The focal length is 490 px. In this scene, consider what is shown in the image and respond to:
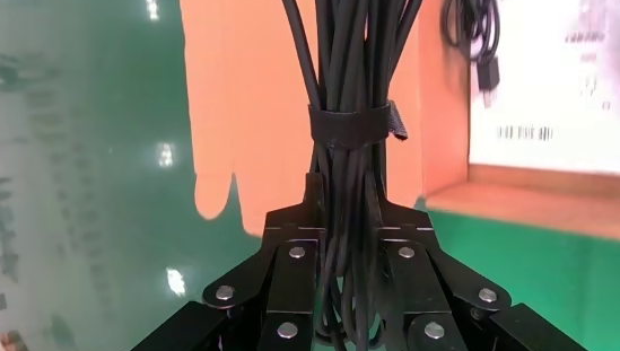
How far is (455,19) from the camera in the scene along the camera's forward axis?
0.290 meters

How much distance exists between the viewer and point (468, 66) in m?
0.306

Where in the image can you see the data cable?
[351,51]

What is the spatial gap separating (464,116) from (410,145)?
0.046m

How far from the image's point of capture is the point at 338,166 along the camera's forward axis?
0.147 m

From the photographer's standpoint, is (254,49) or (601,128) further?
(254,49)

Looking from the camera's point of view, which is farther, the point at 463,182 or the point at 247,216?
the point at 247,216

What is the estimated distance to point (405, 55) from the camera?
288mm

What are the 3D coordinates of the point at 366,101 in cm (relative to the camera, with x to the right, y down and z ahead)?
(1.6, -2.1, 14.2)

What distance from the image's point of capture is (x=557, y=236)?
0.287 meters

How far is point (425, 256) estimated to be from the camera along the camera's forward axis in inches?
4.79

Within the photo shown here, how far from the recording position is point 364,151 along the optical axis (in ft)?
0.477

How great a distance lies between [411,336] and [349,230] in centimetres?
6.2

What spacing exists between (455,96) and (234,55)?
0.585ft

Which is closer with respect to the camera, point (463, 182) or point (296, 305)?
point (296, 305)

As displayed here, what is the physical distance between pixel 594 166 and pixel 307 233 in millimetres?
203

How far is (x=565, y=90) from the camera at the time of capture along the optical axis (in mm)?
267

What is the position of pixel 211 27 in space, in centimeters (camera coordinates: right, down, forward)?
(-8.0, -12.0, 40.1)

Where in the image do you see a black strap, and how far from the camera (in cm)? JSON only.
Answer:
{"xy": [351, 123], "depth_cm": 13.9}
